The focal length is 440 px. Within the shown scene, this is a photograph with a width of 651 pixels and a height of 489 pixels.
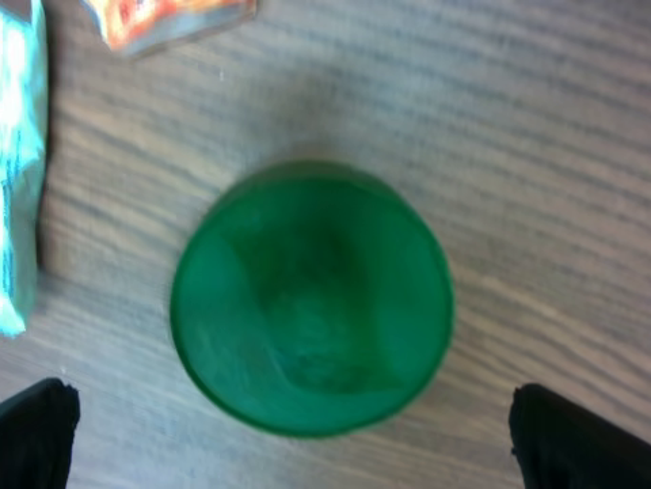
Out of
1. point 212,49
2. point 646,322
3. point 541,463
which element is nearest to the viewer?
point 541,463

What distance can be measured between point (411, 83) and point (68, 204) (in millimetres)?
146

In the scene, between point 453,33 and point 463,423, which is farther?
point 463,423

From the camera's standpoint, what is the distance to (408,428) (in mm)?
207

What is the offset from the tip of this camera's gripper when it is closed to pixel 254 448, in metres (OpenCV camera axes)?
(-0.029, 0.063, 0.113)

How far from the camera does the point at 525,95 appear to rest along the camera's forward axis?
172mm

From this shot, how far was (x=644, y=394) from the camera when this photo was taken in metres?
0.207

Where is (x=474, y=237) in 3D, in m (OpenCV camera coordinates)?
(0.061, -0.003, 0.185)

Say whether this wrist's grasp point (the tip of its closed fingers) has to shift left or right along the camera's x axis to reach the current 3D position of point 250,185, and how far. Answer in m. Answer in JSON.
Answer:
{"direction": "left", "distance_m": 0.025}

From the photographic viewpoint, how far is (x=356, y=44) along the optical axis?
0.164 metres

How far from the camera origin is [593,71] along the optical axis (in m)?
0.170

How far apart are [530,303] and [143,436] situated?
0.615 ft

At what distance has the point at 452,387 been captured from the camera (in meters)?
0.202

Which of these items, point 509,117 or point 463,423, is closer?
point 509,117

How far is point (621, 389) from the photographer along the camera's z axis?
0.206m

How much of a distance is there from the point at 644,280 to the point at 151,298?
211 millimetres

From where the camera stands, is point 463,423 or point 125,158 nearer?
point 125,158

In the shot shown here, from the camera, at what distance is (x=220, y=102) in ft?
0.549

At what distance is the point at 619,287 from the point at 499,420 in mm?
79

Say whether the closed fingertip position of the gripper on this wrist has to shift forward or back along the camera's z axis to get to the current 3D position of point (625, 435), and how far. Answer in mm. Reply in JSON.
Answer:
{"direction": "back", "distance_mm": 23}

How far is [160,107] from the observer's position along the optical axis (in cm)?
16.7

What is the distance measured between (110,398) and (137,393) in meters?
0.013

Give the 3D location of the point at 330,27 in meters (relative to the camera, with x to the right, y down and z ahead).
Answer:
(0.002, -0.080, 0.162)

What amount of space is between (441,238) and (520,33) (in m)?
0.082

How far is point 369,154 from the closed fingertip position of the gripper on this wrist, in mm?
109

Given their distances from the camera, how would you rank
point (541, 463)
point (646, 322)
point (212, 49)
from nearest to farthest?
point (541, 463) < point (212, 49) < point (646, 322)

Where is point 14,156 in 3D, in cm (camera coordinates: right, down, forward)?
(-11.2, -3.1, 15.1)
